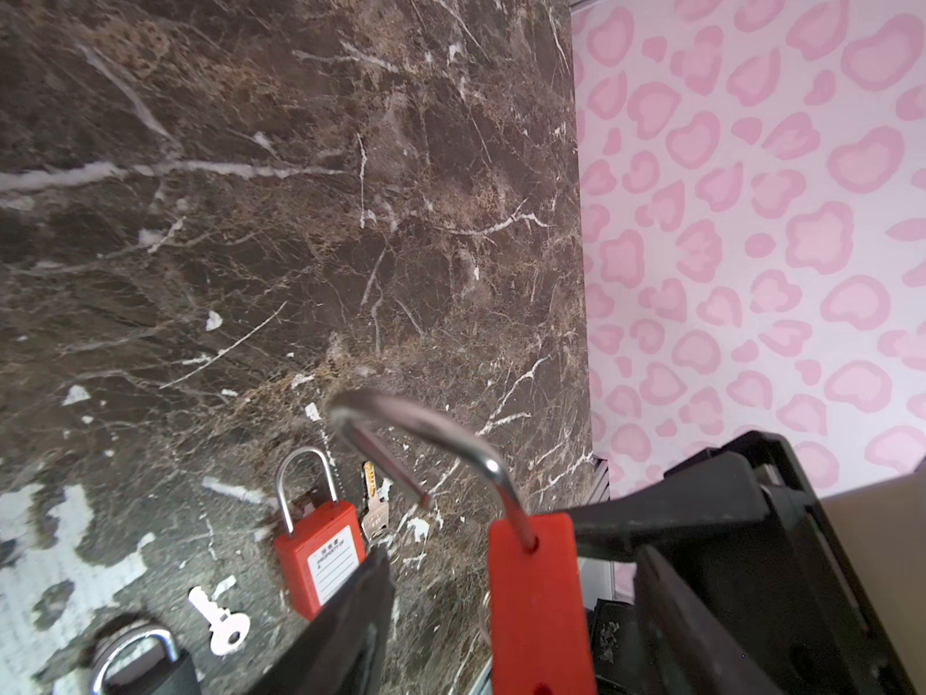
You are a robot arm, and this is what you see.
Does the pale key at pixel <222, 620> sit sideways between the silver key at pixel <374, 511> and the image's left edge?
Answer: yes
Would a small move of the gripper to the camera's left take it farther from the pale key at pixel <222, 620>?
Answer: no
